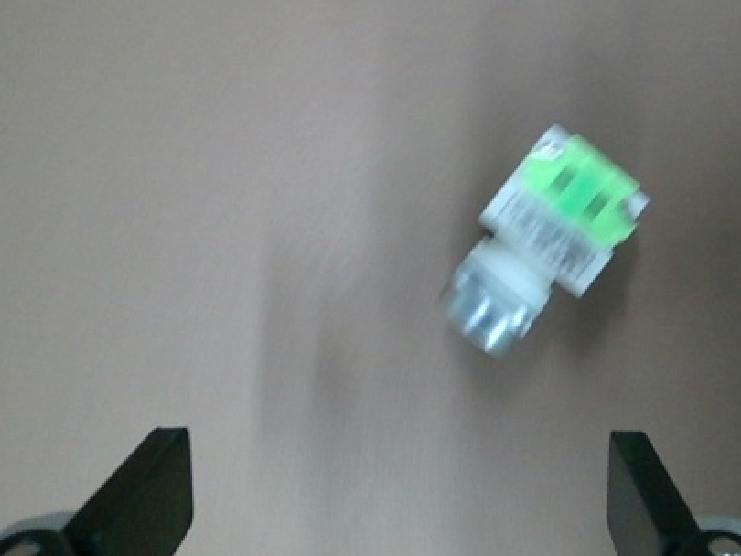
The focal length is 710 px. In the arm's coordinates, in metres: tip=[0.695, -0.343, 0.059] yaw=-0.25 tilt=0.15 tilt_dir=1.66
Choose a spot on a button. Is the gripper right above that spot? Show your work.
Button: at (560, 225)
Where the gripper would land: (426, 380)
Gap right in the picture ≈ 0.042 m
Gap up in the picture ≈ 0.050 m
Picture right, in the arm's axes = (cos(yaw), sin(yaw)) = (cos(-0.25), sin(-0.25)) = (0.969, -0.247)
Picture up, in the arm's axes = (-sin(yaw), cos(yaw)) = (0.247, 0.969)
Move = gap right × picture right + gap up × picture up = 0.042 × (0.969, -0.247) + 0.050 × (0.247, 0.969) = (0.053, 0.038) m
Target = tip + move = (0.695, -0.343) + (0.053, 0.038) = (0.748, -0.305) m
Distance to move = √(0.053² + 0.038²) = 0.065 m
Lined up (within 0.02 m)? 0.065 ≥ 0.02, so no
